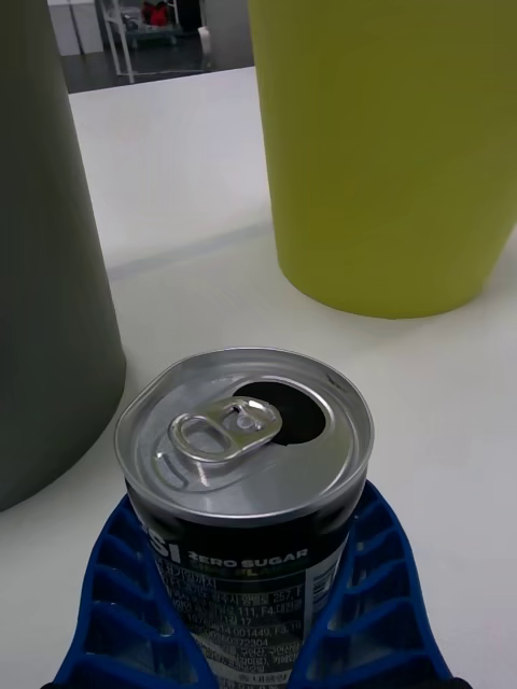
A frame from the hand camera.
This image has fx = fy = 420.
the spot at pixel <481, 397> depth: 8.7 inches
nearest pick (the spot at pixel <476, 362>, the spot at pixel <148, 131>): The spot at pixel <476, 362>
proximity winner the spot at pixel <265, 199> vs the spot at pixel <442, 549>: The spot at pixel <442, 549>
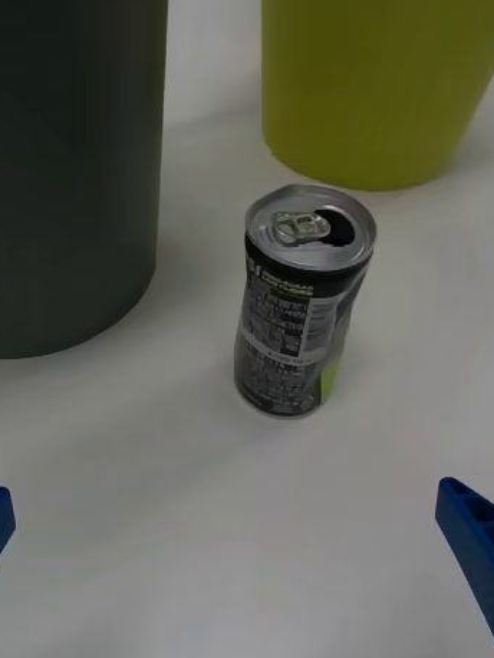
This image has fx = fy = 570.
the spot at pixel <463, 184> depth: 17.0 inches
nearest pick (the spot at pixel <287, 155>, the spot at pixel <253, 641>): The spot at pixel <253, 641>
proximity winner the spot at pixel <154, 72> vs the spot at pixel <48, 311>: The spot at pixel <154, 72>
